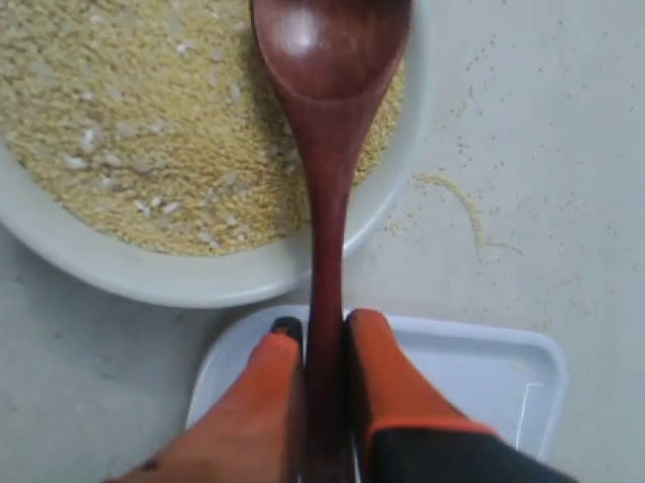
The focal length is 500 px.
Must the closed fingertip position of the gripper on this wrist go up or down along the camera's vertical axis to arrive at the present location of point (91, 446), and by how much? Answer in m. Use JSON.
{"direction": "down", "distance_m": 0.048}

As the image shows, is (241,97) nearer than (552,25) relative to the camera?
Yes

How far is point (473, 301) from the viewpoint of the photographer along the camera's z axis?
0.242 metres

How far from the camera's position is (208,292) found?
135mm

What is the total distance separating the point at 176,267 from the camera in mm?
138

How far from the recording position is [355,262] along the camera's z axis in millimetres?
213

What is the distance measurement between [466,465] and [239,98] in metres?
0.107

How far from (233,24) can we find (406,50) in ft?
0.168

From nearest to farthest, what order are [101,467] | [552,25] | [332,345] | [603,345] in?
[332,345] → [101,467] → [552,25] → [603,345]

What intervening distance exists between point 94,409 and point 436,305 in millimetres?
149

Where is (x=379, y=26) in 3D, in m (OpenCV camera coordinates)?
(0.014, -0.047, 0.121)

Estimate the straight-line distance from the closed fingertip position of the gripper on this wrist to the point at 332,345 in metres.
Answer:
0.012

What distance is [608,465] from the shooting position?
310 mm

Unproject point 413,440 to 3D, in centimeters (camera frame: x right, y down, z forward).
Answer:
(1.3, 3.0, 6.8)

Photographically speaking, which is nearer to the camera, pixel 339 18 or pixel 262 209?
pixel 339 18

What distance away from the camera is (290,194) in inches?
5.89

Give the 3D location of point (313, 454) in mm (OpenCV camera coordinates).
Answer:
(-2, 49, 106)

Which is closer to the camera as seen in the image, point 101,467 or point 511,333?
point 101,467

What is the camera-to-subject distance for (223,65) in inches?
5.33

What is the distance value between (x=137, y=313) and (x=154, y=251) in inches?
2.10

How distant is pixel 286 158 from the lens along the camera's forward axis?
145 millimetres

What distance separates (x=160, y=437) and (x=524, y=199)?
193mm

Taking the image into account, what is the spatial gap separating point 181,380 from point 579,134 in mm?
220

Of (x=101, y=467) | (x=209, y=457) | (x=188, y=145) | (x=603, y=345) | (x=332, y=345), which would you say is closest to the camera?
(x=209, y=457)

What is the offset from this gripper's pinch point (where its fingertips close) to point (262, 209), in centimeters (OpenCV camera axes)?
(-1.9, -3.7, 2.7)

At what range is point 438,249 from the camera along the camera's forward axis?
22.9 centimetres

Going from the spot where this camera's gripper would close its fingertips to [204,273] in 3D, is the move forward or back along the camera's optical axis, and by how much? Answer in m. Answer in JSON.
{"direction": "forward", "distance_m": 0.020}
